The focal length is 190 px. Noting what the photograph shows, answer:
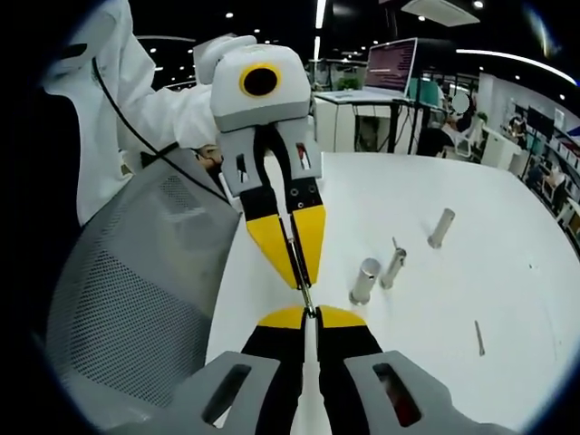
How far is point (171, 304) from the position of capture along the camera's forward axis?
0.184 meters

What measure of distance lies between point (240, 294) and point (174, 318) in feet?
0.317

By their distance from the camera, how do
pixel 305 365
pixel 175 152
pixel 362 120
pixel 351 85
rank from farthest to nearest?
1. pixel 351 85
2. pixel 362 120
3. pixel 175 152
4. pixel 305 365

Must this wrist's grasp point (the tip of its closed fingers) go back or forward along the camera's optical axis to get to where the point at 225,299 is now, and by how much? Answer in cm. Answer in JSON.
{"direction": "forward", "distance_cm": 8.8}

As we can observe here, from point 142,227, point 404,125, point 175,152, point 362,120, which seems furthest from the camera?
point 362,120

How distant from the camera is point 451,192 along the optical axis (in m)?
0.362

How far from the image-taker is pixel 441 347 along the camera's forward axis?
0.138 metres

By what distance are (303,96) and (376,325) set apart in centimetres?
22.9

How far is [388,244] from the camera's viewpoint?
265 millimetres

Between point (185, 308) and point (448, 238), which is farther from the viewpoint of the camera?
point (448, 238)

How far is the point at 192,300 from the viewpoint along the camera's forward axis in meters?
0.211

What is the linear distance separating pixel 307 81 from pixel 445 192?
42.3cm

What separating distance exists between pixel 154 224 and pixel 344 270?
25.9 cm

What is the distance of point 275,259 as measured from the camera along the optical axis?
0.356ft

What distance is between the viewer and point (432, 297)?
190 millimetres

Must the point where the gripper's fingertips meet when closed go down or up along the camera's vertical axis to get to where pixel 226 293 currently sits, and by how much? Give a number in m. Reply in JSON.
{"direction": "down", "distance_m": 0.029}

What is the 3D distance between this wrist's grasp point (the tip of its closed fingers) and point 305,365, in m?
0.085

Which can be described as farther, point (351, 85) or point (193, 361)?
point (351, 85)

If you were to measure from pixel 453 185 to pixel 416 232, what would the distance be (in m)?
0.267

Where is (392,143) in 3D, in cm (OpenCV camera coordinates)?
(39.9, -34.5, 72.8)

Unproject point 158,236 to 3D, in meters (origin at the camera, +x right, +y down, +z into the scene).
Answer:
(-0.187, 0.018, 0.199)

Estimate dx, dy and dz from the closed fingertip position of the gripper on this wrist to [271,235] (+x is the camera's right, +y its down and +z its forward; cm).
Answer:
(-2.2, -5.4, -1.4)

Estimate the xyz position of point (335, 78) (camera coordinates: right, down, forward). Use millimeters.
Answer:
(897, -3827, 4015)

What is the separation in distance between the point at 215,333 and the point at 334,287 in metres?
0.154

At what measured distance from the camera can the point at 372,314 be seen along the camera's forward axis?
19.0 centimetres

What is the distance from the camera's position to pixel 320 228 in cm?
11.5

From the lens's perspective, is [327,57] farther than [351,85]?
Yes
